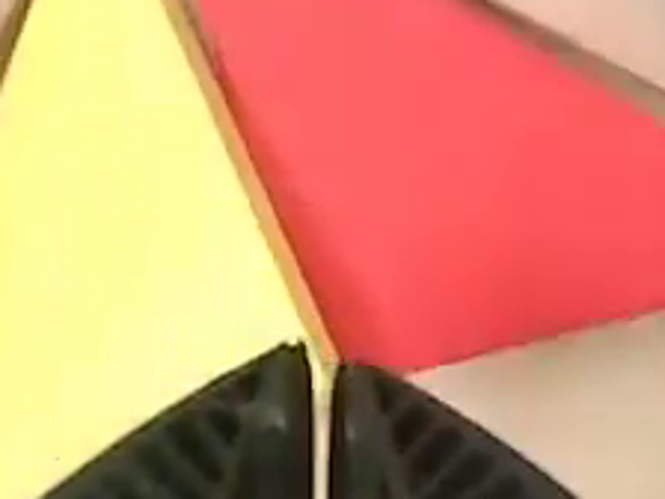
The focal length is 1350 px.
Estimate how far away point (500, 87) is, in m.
0.164
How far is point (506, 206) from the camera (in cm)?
16.3
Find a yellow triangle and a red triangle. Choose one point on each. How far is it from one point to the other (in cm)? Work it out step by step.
Yellow triangle: at (111, 271), depth ≈ 16.2 cm
Red triangle: at (473, 197), depth ≈ 16.3 cm
Difference across the image ≈ 4.4 cm
Depth difference = 16.3 - 16.2 = 0.1 cm
Distance = √(difference across the image² + depth difference²) = √(4.4² + 0.1²) = 4.4 cm
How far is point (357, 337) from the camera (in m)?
0.162
